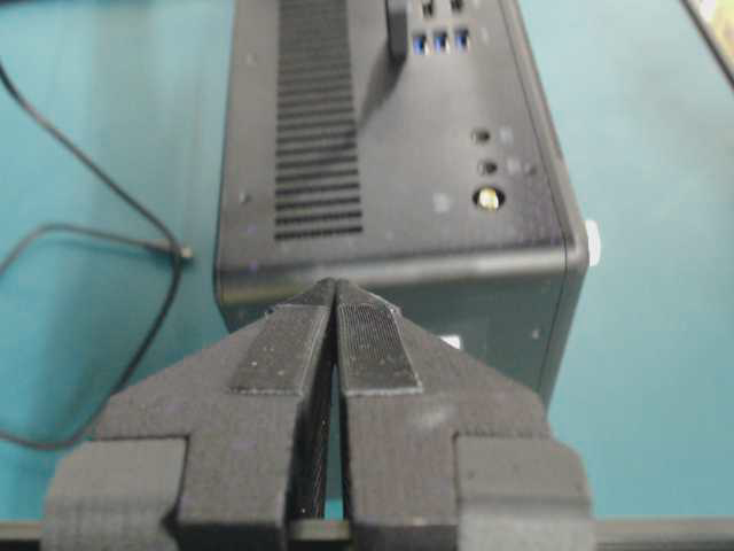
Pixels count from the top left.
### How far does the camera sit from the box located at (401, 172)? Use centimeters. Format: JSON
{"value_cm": 24.9}

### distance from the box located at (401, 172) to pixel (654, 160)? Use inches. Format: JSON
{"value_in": 12.8}

